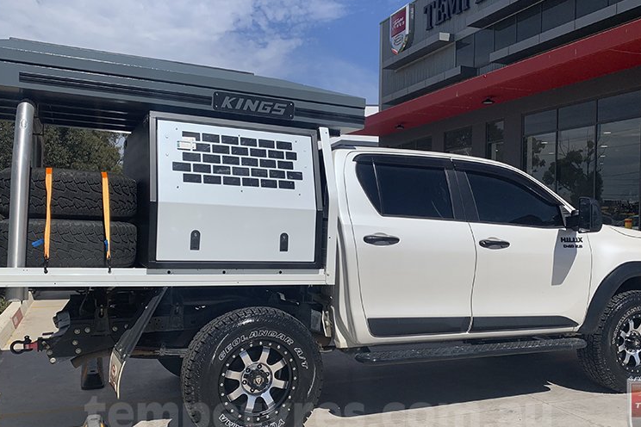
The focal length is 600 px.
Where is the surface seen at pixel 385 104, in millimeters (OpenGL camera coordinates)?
(2935, 4901, -27129)

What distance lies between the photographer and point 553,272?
495cm

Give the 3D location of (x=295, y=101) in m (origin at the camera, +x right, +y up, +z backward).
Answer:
(-0.18, 0.79, -4.27)

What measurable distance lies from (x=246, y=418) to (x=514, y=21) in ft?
59.2

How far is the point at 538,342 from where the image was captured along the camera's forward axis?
191 inches

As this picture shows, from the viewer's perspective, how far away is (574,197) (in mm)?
15220

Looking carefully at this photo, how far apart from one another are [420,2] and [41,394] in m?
22.4

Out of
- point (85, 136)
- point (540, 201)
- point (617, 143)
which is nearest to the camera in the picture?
point (540, 201)

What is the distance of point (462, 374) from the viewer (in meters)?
5.86

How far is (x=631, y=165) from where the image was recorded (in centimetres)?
1347

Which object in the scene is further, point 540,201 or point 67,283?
point 540,201

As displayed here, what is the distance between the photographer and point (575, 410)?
4.70m

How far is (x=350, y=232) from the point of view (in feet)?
14.0

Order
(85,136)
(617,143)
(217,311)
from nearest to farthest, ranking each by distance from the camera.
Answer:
1. (217,311)
2. (617,143)
3. (85,136)

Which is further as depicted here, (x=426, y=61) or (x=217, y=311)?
(x=426, y=61)

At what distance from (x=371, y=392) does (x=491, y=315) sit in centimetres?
131

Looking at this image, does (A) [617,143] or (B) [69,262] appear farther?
(A) [617,143]

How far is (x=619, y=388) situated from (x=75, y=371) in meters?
5.12

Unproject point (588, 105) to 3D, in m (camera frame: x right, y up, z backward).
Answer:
(6.55, 2.64, -14.58)

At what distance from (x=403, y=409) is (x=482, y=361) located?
6.48 feet

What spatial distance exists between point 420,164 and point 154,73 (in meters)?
2.12

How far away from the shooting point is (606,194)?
1412 cm

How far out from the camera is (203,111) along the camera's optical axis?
4044mm
